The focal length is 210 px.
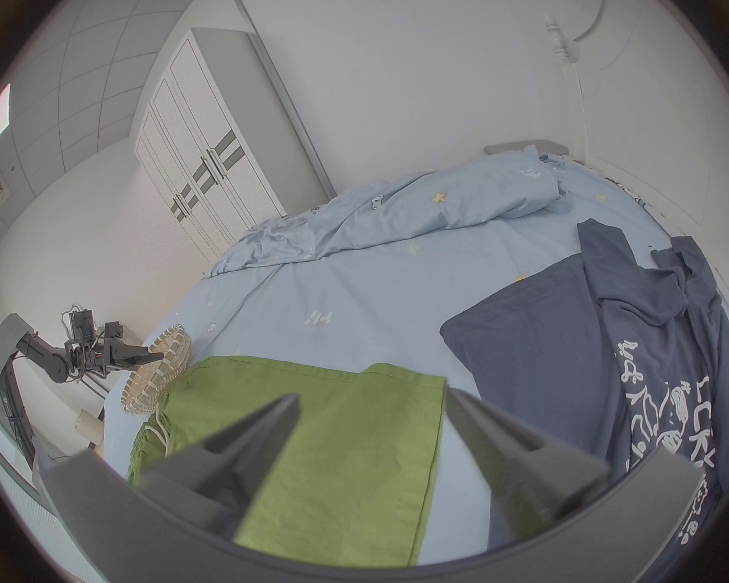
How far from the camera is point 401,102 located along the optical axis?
3.174 ft

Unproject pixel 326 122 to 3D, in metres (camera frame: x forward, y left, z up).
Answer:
(1.184, 0.269, 1.188)

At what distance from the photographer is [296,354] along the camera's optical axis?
30.8cm

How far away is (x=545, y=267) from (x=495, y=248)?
0.306 feet

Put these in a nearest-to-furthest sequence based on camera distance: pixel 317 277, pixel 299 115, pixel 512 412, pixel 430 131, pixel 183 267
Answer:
pixel 512 412
pixel 317 277
pixel 430 131
pixel 299 115
pixel 183 267

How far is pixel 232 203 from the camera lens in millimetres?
1295

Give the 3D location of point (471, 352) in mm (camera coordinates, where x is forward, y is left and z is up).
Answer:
(184, -106, -60)

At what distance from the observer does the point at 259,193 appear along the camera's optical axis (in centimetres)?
117.2

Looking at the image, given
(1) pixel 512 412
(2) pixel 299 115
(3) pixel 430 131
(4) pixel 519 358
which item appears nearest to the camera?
(1) pixel 512 412

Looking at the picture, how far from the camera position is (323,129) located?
1227mm

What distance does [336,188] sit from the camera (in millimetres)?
1541

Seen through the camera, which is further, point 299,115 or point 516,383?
point 299,115

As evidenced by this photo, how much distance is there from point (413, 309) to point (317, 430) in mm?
195

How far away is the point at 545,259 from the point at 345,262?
0.392 metres

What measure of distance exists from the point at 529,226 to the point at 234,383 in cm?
60.7

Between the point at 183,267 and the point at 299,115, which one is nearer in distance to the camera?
the point at 299,115

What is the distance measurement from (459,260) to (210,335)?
2.055 feet

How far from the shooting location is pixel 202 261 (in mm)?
2056

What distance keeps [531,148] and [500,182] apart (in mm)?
301

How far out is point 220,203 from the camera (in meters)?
1.327

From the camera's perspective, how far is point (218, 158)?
3.423 feet

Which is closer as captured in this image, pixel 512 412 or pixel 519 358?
pixel 512 412

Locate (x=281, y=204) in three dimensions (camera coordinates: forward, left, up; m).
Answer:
(1.189, 0.526, 0.550)
